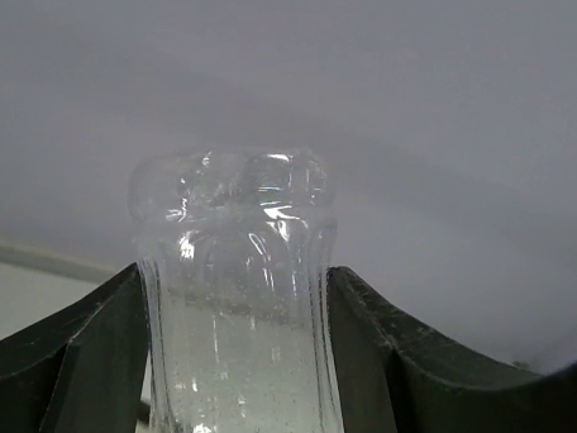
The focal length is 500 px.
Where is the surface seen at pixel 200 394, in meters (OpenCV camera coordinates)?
(-0.036, 0.074, 0.202)

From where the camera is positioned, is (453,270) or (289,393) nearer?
(289,393)

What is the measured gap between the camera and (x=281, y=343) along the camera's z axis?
21.6 cm

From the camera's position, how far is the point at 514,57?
1.734 ft

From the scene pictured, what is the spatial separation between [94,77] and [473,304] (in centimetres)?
65.0

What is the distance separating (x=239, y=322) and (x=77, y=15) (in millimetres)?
362

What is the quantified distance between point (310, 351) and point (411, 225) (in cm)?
47.6

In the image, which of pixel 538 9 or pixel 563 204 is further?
pixel 563 204

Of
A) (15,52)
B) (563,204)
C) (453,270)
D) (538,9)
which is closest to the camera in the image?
(15,52)

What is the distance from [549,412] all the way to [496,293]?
81.9 cm

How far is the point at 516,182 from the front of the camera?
643mm

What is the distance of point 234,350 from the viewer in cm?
20.9

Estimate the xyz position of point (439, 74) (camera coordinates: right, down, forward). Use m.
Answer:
(0.158, -0.149, 0.528)

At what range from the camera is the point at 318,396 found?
0.221 m

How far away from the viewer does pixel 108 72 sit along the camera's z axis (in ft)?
1.557

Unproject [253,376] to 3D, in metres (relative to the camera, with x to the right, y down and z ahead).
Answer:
(-0.015, 0.069, 0.211)

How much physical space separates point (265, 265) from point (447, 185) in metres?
0.468

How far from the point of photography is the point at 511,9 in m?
0.494

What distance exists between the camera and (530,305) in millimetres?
828

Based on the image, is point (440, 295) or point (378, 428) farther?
point (440, 295)

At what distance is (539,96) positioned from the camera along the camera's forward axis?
56.3cm

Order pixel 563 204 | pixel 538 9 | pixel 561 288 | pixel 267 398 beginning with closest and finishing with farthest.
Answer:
pixel 267 398 < pixel 538 9 < pixel 563 204 < pixel 561 288

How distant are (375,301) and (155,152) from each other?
18.49 inches
